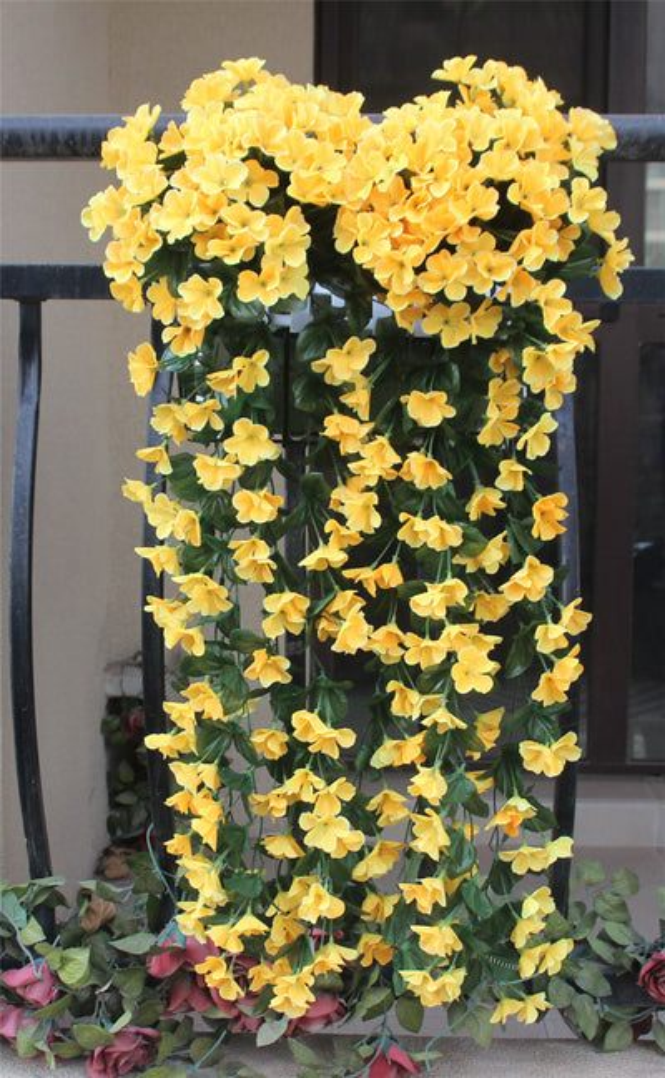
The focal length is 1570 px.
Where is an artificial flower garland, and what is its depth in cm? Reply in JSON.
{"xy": [369, 516], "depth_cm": 127.8}
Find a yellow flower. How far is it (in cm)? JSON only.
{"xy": [434, 985], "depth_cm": 129.3}
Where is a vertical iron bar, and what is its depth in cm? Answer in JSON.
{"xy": [25, 589], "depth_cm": 146.0}
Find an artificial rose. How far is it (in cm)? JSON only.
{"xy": [180, 957], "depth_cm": 141.7}
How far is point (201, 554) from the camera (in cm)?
131.6
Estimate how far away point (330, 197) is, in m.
1.237
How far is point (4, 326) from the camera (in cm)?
179.8
